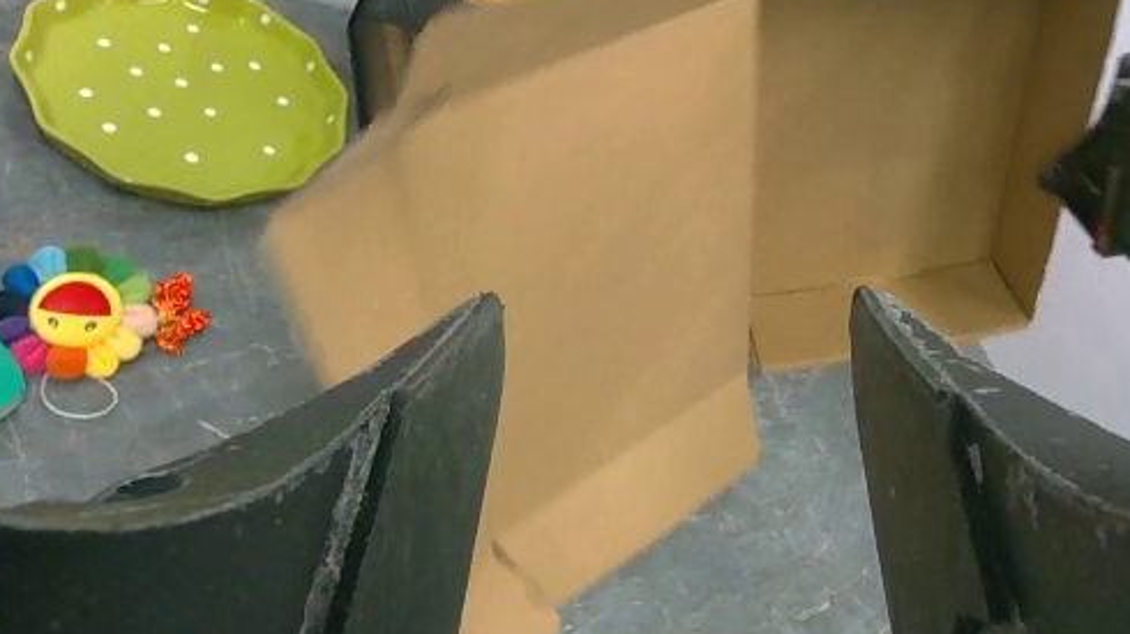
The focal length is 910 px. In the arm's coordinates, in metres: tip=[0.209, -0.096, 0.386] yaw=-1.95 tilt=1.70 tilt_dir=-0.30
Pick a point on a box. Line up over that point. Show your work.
Box: at (676, 151)
Spot straight below the gripper: below the picture
Error right in the picture ≈ 0.076 m
Error up in the picture ≈ 0.230 m
Picture right, in the arm's axes = (cos(yaw), sin(yaw)) = (cos(-1.95), sin(-1.95)) = (-0.370, -0.929)
Picture up, in the arm's axes = (-sin(yaw), cos(yaw)) = (0.929, -0.370)
Move = error right * picture right + error up * picture up = 0.076 * (-0.370, -0.929) + 0.230 * (0.929, -0.370) = (0.186, -0.156) m
Target = tip + move = (0.209, -0.096) + (0.186, -0.156) = (0.395, -0.252) m
Length of the move = sqrt(0.186^2 + (-0.156)^2) = 0.243 m
Already lined up (within 0.02 m)? 0.243 >= 0.02, so no
